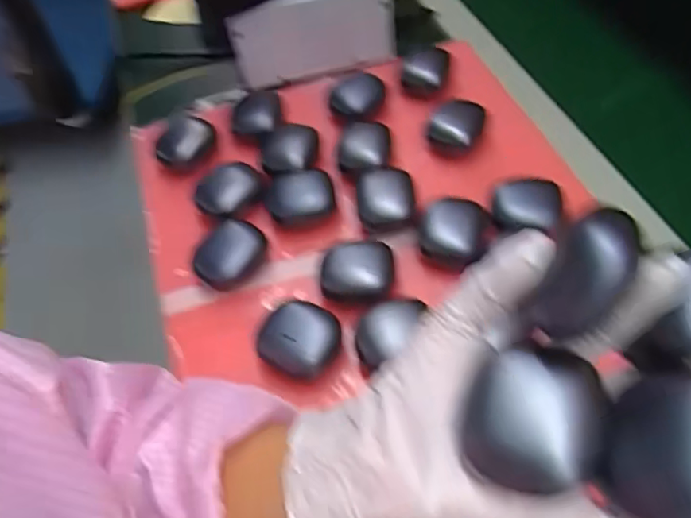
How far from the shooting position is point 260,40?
55.5cm

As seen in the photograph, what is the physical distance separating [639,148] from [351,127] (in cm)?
124.6

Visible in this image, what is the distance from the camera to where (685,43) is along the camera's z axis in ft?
3.947

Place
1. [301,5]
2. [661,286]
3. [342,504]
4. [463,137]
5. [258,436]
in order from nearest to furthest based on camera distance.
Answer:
1. [661,286]
2. [342,504]
3. [258,436]
4. [463,137]
5. [301,5]

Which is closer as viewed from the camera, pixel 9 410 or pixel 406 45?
pixel 9 410

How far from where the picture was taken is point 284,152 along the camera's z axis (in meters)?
0.490

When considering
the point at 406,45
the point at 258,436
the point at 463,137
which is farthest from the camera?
the point at 406,45

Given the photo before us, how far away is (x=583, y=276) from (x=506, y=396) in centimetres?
5.2

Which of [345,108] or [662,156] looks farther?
[662,156]

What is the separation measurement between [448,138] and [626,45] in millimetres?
1025

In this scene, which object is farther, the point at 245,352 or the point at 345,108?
the point at 345,108

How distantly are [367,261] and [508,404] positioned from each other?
0.678ft

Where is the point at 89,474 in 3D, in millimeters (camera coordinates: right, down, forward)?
(-94, 79, 211)

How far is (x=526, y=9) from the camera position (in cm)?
121.1

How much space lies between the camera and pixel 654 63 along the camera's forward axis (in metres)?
1.255

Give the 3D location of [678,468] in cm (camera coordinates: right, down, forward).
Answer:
(11.1, 7.0, 18.0)

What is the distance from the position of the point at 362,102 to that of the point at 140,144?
0.219 m

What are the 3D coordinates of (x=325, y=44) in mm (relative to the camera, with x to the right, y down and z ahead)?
(-20, -217, 567)

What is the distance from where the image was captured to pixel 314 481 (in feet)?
0.747

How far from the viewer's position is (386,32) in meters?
0.562

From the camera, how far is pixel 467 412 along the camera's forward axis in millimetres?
209

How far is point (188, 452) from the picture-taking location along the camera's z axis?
0.265 meters

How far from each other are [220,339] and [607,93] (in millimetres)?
1294
